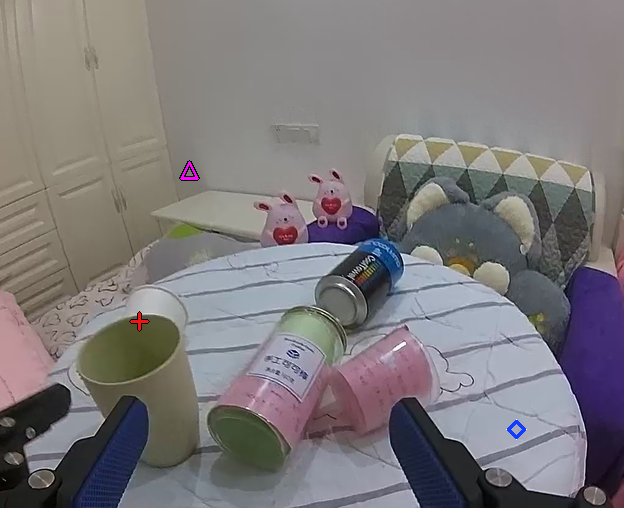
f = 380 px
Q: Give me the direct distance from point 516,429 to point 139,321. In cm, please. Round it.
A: 32 centimetres
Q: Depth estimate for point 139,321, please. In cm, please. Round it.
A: 26 centimetres
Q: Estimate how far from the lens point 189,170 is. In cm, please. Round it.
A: 205 centimetres
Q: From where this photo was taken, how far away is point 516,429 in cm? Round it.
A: 26 centimetres
